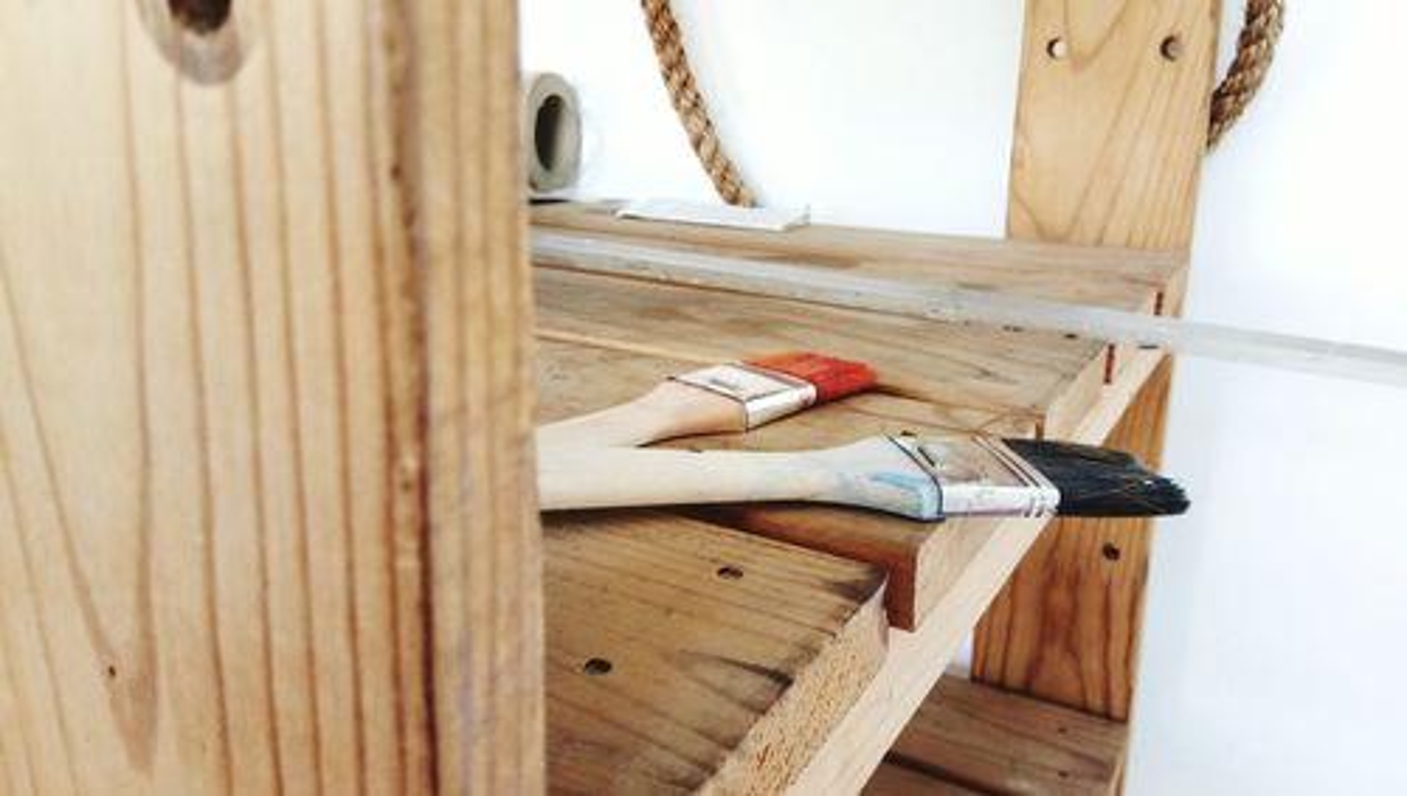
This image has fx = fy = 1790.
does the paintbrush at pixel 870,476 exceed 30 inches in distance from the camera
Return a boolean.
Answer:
False
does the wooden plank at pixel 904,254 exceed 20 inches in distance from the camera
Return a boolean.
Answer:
True
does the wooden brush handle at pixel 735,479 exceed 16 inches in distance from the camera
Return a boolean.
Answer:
True
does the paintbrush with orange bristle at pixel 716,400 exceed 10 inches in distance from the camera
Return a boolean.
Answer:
True
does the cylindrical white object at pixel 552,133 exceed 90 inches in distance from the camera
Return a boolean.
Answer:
False
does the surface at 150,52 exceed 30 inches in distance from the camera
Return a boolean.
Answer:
False
